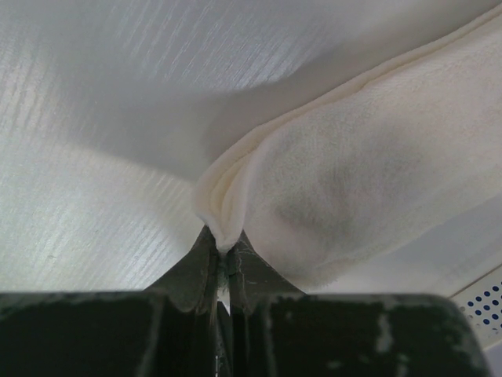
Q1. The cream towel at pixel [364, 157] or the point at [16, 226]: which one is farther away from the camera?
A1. The cream towel at pixel [364, 157]

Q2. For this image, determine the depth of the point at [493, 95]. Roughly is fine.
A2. Approximately 18 centimeters

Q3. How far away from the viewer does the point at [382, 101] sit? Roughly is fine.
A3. Approximately 16 centimeters

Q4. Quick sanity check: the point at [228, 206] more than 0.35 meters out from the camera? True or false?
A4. False

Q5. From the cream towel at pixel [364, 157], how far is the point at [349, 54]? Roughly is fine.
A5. Approximately 6 centimeters

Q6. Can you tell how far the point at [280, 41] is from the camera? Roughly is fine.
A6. Approximately 12 centimeters

